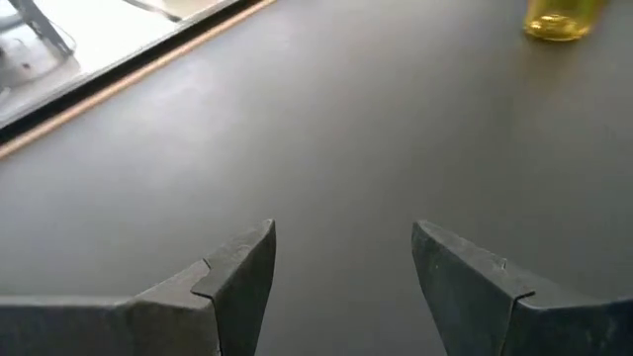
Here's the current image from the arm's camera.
Checking: how far is the spot at pixel (177, 224) from the spot at pixel (492, 273) (cm)? Roughly is fine. Answer: About 23 centimeters
Which is nearer in depth, the spot at pixel (208, 46) or the spot at pixel (590, 265)? Answer: The spot at pixel (590, 265)
Find the distance between the spot at pixel (431, 137) and the camera. Report lengths in cm. Roughly is fine. Answer: About 27 centimeters
What's the depth to the spot at pixel (200, 326) (cm)? Roughly is fine. Answer: About 5 centimeters
